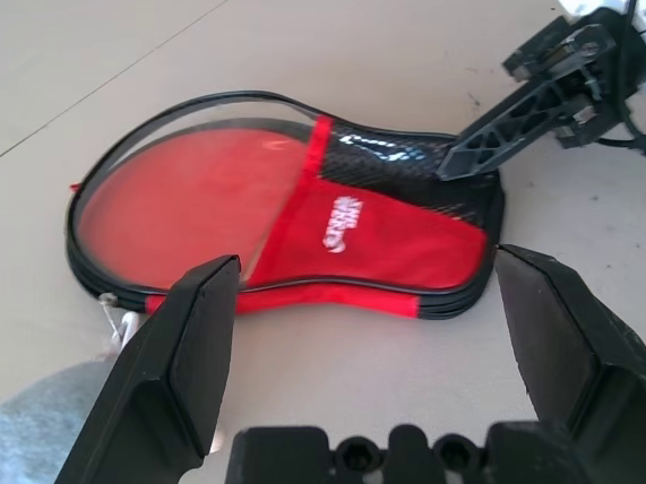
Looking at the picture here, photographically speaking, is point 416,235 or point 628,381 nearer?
point 628,381

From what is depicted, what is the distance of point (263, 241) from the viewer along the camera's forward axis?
278 mm

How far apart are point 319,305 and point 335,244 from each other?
36 mm

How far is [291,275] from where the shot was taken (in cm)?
24.9

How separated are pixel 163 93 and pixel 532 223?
14.23 inches

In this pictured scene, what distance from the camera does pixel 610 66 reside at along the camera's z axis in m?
0.233

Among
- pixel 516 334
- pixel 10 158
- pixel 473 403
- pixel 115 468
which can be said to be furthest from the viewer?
pixel 10 158

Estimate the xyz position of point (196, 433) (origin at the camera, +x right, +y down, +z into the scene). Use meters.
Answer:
(-0.024, 0.037, 0.086)

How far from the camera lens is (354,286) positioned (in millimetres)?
242

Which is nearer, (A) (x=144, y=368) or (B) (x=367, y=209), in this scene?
(A) (x=144, y=368)

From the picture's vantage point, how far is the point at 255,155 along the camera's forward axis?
33.3 centimetres

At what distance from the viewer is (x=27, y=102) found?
1.522 feet

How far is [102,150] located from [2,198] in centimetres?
8.3

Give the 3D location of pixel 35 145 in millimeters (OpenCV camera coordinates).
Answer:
(-257, -86, 406)

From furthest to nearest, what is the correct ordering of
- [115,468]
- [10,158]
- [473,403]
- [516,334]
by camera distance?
1. [10,158]
2. [473,403]
3. [516,334]
4. [115,468]

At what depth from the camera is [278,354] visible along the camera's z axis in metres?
0.236

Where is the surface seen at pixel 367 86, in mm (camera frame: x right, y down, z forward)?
(41, -145, 418)

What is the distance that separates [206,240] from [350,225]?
3.61 inches

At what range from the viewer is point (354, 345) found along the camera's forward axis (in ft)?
0.773

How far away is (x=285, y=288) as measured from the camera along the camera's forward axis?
246mm

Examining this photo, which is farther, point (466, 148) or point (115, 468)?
point (466, 148)

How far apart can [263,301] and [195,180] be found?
0.125 metres

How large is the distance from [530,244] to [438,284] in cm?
7.9
